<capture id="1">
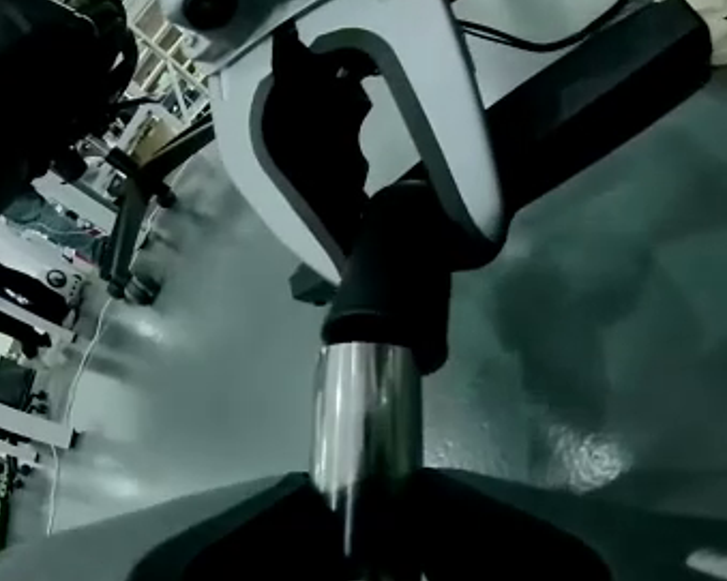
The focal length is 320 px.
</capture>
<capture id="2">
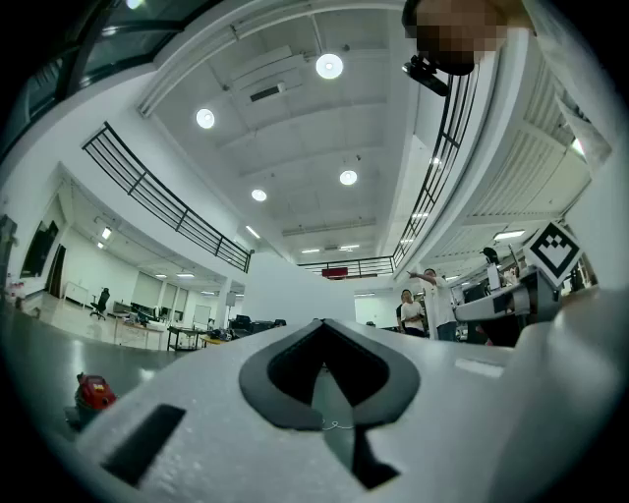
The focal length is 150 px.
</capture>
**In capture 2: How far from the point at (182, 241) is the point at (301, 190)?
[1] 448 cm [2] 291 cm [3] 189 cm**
1

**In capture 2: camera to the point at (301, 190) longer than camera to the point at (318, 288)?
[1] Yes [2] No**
1

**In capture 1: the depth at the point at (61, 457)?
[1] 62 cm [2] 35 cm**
1

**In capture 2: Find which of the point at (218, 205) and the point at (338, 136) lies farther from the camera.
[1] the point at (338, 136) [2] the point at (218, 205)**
2

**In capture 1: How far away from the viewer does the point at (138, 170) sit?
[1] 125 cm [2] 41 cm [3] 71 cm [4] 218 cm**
3

